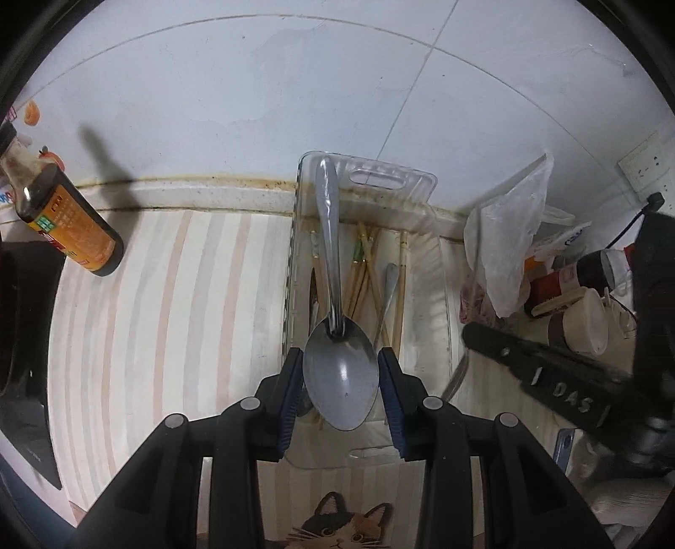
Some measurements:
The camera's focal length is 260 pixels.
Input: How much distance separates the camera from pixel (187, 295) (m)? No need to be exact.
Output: 0.25 m
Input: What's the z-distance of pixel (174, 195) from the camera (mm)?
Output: 254 mm
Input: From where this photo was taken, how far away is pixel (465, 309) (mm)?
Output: 303 mm
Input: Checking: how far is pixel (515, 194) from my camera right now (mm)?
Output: 202 mm
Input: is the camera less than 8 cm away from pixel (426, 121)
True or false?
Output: False
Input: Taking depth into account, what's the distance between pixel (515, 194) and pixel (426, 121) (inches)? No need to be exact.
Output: 4 in
